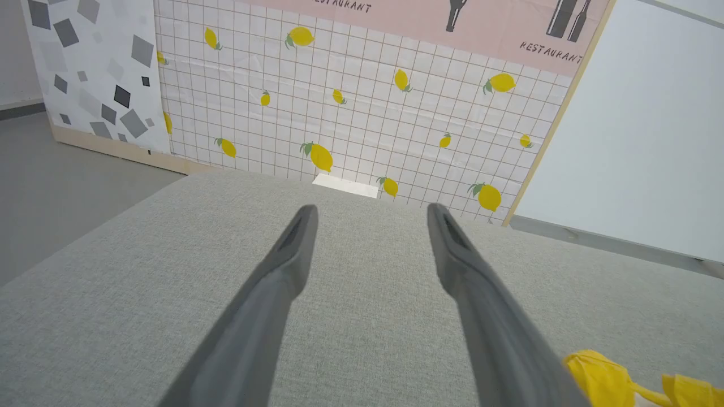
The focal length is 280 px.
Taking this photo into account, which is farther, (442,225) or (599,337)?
(599,337)

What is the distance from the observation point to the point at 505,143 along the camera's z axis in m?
0.862

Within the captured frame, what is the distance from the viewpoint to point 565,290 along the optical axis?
32.0cm

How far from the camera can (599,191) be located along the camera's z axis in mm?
1073

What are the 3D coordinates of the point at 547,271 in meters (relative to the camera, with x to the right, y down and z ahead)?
(0.242, 0.101, 0.351)

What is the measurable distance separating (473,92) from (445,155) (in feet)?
0.675

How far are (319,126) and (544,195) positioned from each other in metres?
0.939

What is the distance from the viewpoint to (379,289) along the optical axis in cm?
27.4

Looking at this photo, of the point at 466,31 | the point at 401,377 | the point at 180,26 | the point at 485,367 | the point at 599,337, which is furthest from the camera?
the point at 180,26

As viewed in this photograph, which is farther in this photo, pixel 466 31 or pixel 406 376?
pixel 466 31

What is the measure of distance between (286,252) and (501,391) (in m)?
0.063

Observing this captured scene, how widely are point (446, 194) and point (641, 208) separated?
853mm

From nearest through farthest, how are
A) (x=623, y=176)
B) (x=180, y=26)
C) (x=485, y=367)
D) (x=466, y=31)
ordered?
(x=485, y=367)
(x=466, y=31)
(x=180, y=26)
(x=623, y=176)

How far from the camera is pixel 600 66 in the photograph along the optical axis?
88.7cm

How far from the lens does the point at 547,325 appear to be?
267 mm

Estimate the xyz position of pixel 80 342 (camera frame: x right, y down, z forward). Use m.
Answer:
(-0.204, 0.109, 0.187)

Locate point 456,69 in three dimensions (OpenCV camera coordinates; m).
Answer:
(0.274, -0.358, 0.791)

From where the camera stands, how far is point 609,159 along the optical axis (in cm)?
101.3

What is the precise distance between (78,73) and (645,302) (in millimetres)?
1657

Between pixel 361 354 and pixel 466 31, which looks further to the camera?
pixel 466 31

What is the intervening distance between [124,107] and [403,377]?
1.309 metres

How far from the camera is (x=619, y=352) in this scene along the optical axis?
25.0 cm

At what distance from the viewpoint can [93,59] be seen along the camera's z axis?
934mm
